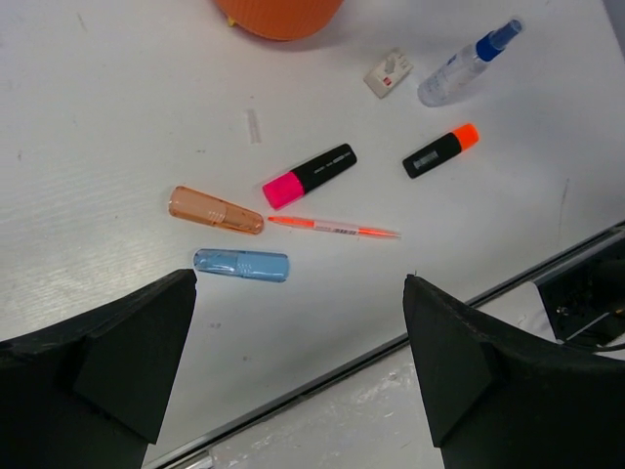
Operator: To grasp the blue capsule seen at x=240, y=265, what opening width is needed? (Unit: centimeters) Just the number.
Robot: 2.5
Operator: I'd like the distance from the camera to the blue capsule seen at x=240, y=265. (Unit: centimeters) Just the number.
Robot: 34.3
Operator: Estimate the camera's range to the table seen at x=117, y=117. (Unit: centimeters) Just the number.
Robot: 33.6
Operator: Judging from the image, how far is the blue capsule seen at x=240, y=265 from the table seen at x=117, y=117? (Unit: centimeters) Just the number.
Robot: 17.0
